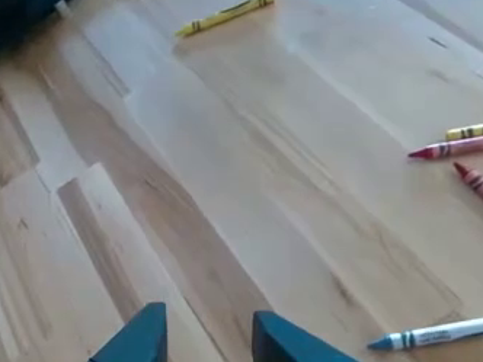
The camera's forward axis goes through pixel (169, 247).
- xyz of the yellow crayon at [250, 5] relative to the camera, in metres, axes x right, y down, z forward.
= [0.064, -0.212, 0.411]
